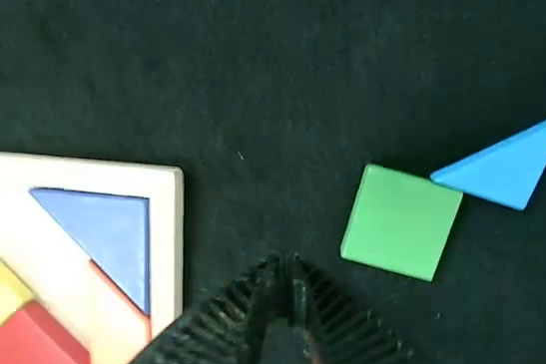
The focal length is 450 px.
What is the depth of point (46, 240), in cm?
18.1
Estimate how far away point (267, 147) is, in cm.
17.1
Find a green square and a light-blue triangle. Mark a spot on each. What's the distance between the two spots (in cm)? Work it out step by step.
Green square: pixel (401, 221), depth ≈ 16.4 cm
Light-blue triangle: pixel (504, 167), depth ≈ 16.0 cm
Difference in the image plane ≈ 4.0 cm
Depth difference = 16.4 − 16.0 = 0.4 cm
Distance = √(difference in the image plane² + depth difference²) = √(4.0² + 0.4²) = 4.0 cm
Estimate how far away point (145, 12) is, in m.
0.170
